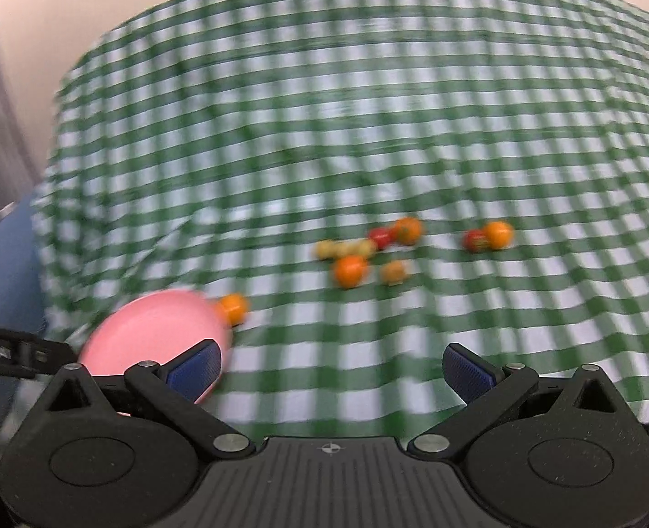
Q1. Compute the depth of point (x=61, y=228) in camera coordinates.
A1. 43.9 cm

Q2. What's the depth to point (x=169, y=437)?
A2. 5.5 cm

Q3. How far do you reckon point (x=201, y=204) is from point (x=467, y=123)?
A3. 49.5 cm

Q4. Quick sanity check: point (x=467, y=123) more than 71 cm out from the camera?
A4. no

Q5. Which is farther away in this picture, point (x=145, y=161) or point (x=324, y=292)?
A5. point (x=145, y=161)

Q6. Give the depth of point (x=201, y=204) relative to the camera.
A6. 57.5 cm

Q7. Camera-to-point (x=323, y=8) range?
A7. 51.6 cm

